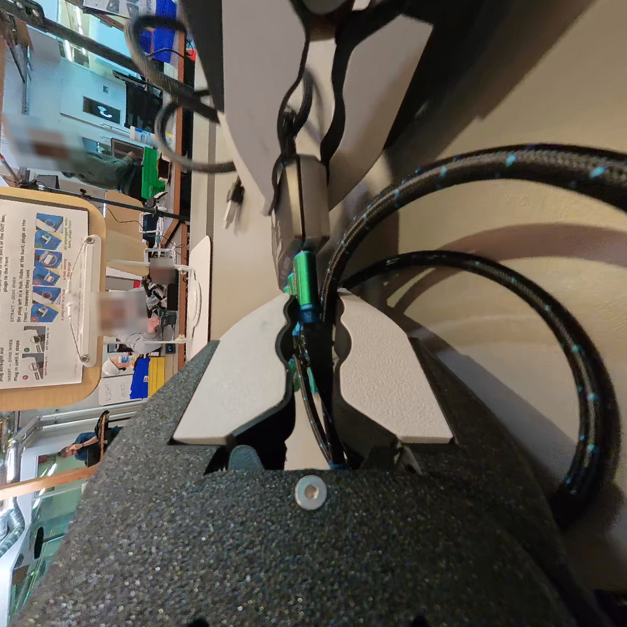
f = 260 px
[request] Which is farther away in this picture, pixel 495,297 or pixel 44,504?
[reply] pixel 44,504
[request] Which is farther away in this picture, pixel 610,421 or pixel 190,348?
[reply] pixel 190,348
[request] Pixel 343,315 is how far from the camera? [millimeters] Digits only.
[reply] 106
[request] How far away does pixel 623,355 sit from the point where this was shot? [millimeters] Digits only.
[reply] 75
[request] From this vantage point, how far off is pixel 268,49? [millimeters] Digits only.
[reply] 88
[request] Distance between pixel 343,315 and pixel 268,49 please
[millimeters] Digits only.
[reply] 95
